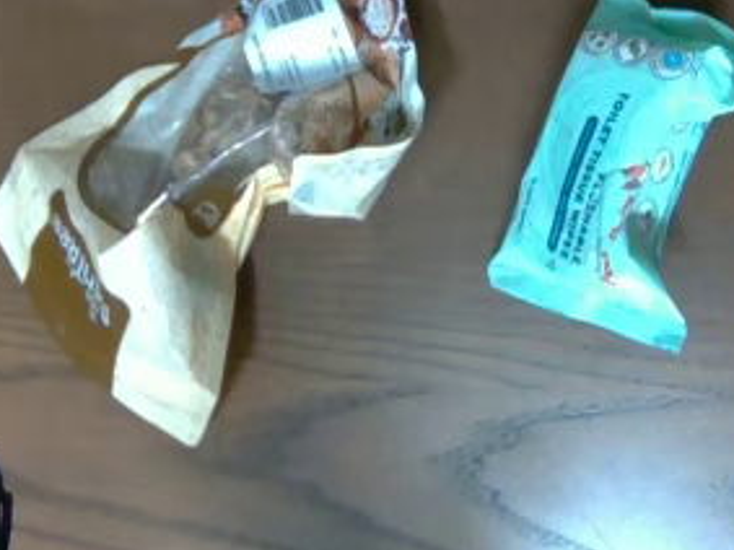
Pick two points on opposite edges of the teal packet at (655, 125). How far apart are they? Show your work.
Physical size ≈ 11.5 cm
Edge pixels: (580, 320), (700, 10)
Size in pixels = sqrt((700 - 580)^2 + (320 - 10)^2) = 332 px
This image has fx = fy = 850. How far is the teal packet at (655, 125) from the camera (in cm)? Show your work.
Distance from the camera = focal length * physical size / size in pixels = 850 * 11.5 / 332 = 29.4 cm
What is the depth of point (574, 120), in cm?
29.4
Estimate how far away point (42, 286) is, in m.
0.364
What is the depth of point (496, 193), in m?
0.339
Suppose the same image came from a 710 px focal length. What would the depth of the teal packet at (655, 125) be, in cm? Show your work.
Distance from the camera = focal length * physical size / size in pixels = 710 * 11.5 / 332 = 24.6 cm
